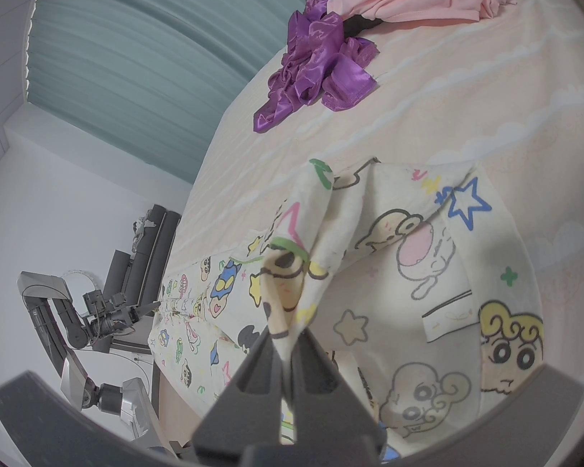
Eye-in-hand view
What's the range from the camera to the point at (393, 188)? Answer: Around 3.7 inches.
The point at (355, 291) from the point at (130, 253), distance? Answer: Around 92.7 inches.
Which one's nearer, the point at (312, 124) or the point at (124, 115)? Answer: The point at (312, 124).
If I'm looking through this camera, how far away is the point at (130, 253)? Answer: Around 63.6 inches.
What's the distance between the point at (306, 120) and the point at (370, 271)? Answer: Around 9.2 inches.
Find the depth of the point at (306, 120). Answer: Around 9.7 inches.
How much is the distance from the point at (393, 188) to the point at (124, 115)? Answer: Around 91.9 inches.
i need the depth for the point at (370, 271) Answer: Around 4.5 inches.
